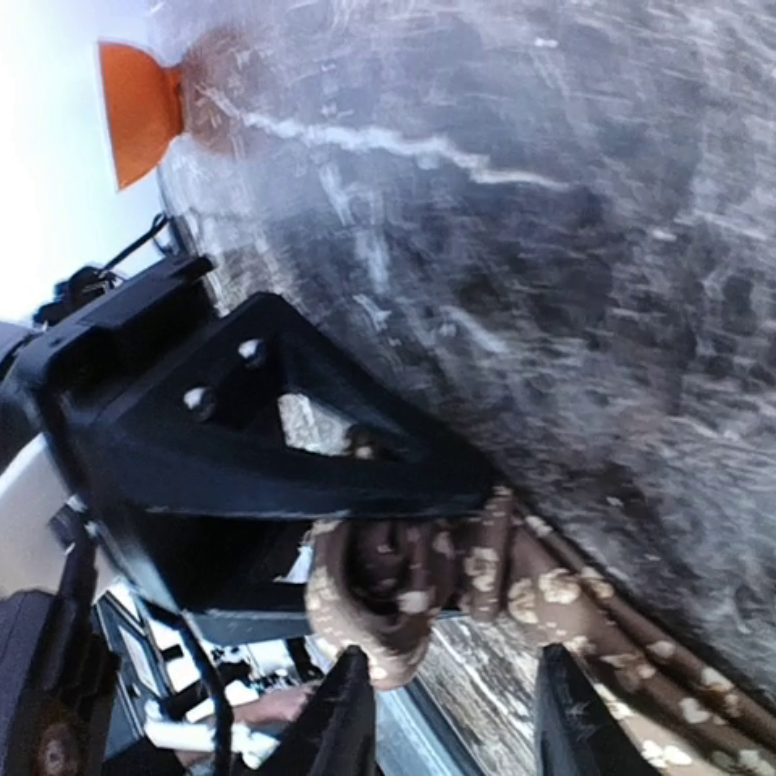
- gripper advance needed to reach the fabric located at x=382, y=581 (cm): 2.1
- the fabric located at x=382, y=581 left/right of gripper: left
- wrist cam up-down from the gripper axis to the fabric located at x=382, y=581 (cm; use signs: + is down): -0.3
